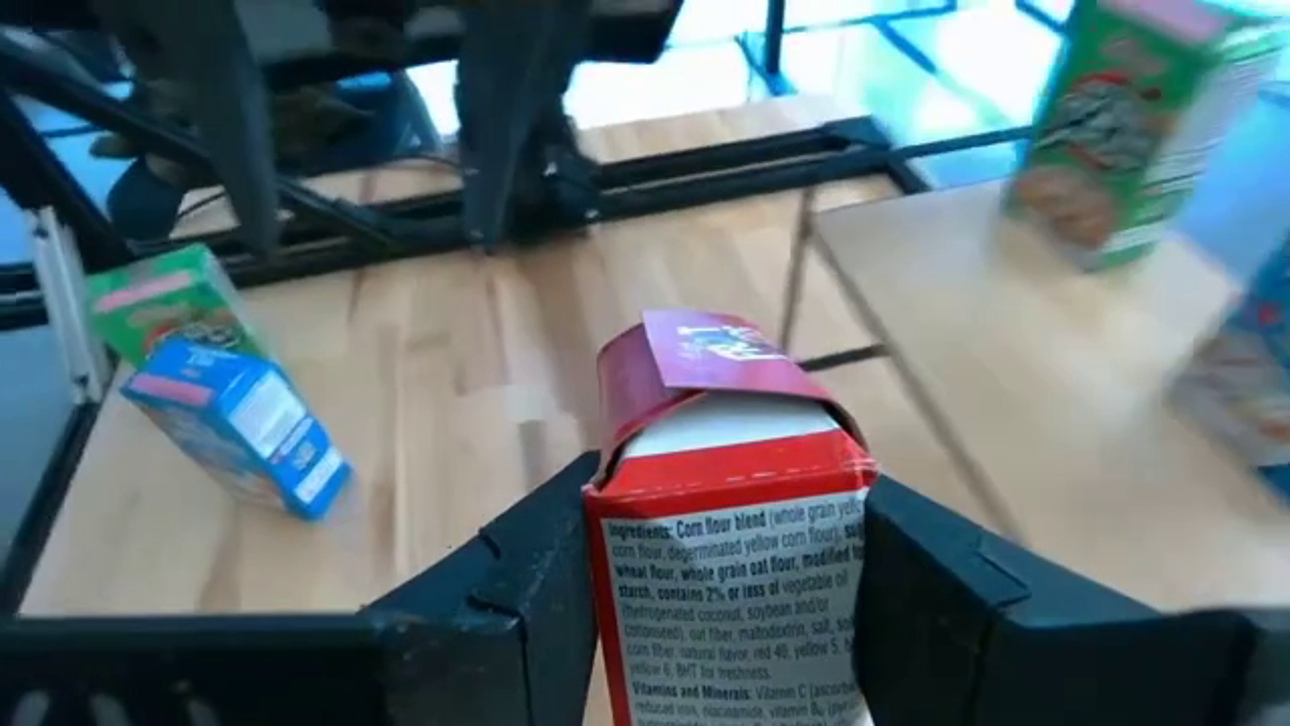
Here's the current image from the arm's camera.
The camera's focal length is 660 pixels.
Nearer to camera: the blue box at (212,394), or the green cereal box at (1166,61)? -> The green cereal box.
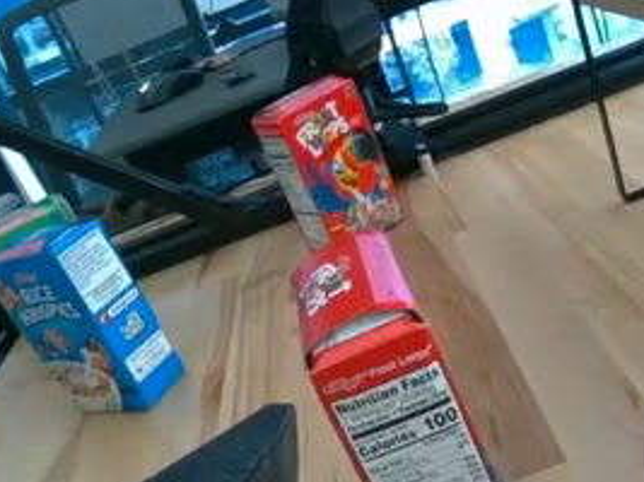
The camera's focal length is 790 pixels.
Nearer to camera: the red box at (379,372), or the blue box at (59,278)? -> The red box.
